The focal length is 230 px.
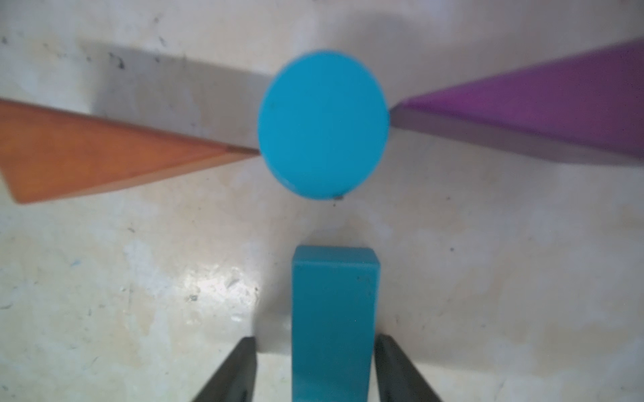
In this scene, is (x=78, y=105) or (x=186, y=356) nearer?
(x=78, y=105)

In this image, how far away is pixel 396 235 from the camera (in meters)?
0.08

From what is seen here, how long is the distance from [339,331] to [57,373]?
14.2 centimetres

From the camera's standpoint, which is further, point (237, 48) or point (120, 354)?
point (120, 354)

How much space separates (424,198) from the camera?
79mm

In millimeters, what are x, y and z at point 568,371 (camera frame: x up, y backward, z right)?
(-59, -91, 101)

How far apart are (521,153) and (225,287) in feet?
0.37

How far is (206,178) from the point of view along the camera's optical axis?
82mm

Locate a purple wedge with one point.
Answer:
(540, 111)

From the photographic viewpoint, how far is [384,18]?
6.8 centimetres

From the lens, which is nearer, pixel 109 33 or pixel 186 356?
pixel 109 33

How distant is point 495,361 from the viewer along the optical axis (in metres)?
0.09

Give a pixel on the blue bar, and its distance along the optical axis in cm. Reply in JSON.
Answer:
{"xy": [334, 314], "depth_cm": 7.7}

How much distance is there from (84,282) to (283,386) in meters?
0.10

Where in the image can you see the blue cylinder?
(322,125)

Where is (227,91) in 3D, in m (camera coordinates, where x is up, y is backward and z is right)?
(0.038, -0.075, -0.030)

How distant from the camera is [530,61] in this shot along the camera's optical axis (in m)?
0.07

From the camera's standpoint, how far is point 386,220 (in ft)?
0.27

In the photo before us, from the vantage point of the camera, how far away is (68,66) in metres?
0.08

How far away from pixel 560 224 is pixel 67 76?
176 millimetres
